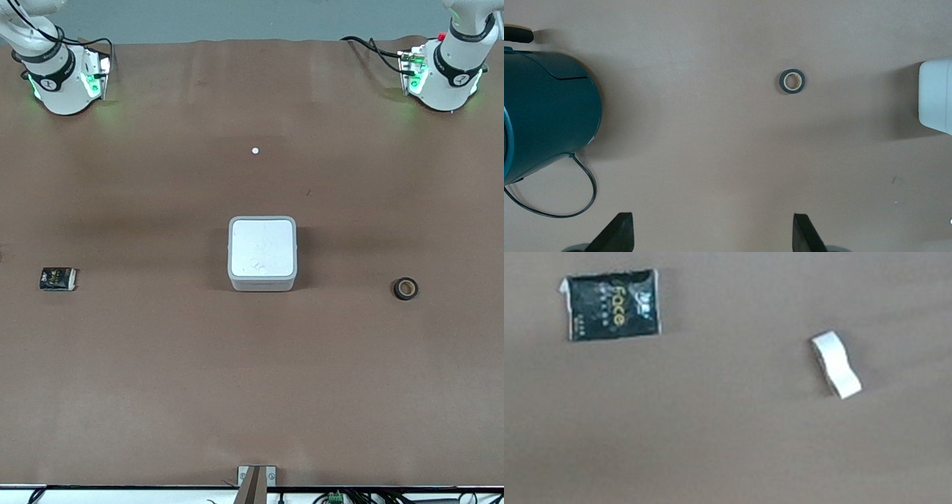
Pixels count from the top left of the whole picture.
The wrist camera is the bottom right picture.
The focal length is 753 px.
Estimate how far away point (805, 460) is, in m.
0.654
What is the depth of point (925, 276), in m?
0.621
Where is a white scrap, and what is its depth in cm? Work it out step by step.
Pixel: (836, 365)
Opposite edges: (821, 333), (850, 396)
Apparent span = sqrt((850 - 821)^2 + (396 - 333)^2) = 69 px
Real span: about 5.8 cm
Distance from the camera = focal length * real span / apparent span = 753 * 5.8 / 69 = 63.3 cm
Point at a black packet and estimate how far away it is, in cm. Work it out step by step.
Pixel: (615, 307)
Opposite edges: (568, 309), (657, 302)
Apparent span = sqrt((657 - 568)^2 + (309 - 302)^2) = 89 px
Real span: about 7.5 cm
Distance from the camera = focal length * real span / apparent span = 753 * 7.5 / 89 = 63.5 cm
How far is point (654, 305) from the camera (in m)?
0.626
